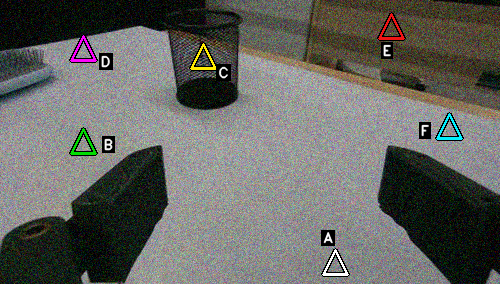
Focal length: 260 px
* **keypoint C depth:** 11.0 in
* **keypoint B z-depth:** 10.1 in
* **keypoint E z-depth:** 47.4 in
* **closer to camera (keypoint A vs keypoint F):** Keypoint A
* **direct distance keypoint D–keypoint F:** 24.0 in
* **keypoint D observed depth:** 19.3 in
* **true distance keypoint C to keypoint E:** 49.4 in
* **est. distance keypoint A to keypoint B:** 10.0 in
